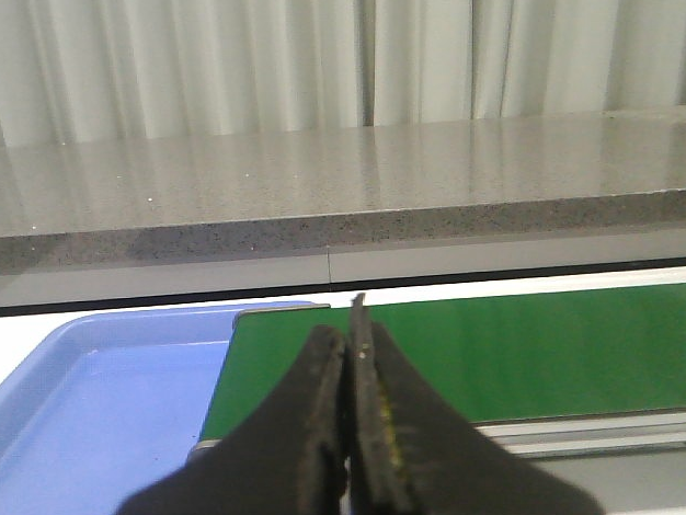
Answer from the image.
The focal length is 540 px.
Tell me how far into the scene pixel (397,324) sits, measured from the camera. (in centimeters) 41.9
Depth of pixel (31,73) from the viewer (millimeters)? 1137
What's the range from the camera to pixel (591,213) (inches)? 24.0
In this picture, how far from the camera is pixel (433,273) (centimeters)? 63.8
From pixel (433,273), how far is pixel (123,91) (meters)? 0.920
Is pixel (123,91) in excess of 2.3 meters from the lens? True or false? False.
